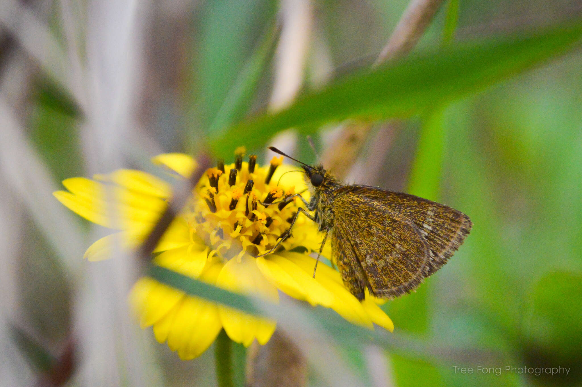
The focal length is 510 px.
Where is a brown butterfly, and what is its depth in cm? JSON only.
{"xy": [380, 234], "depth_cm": 4.6}
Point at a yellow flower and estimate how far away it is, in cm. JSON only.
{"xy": [214, 247], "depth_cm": 4.0}
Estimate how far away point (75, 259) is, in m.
0.03
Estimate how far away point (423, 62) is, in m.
0.02
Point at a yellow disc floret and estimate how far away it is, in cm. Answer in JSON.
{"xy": [243, 209], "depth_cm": 4.3}
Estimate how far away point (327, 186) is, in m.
0.05
